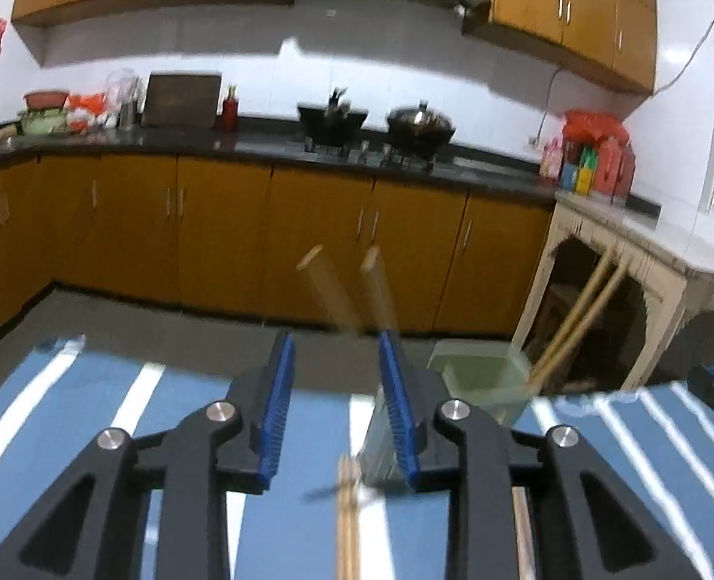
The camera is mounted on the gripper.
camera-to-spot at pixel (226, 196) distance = 1.31 metres
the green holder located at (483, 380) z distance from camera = 0.34 metres
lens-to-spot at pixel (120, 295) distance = 1.54 metres
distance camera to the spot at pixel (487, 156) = 1.85 metres
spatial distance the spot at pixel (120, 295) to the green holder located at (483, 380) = 1.75 metres
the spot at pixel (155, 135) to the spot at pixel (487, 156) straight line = 1.71 metres
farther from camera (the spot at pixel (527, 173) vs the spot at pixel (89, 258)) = The spot at pixel (527, 173)
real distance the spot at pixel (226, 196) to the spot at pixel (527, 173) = 1.64 metres
